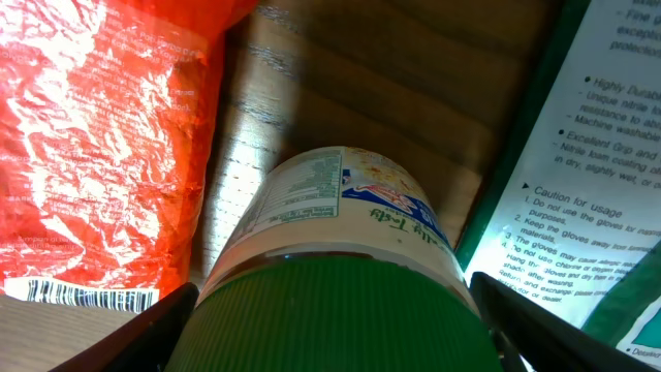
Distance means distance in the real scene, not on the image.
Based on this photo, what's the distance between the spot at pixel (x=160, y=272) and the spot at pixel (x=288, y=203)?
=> Roughly 6.4 cm in a straight line.
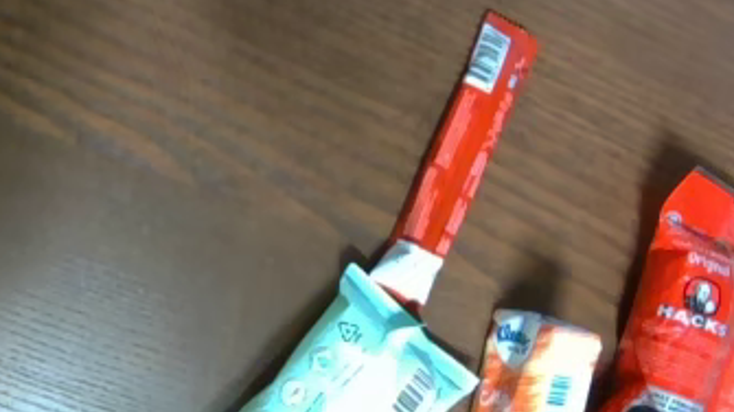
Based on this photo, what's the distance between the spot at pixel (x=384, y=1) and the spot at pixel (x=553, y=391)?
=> Roughly 19.8 cm in a straight line.
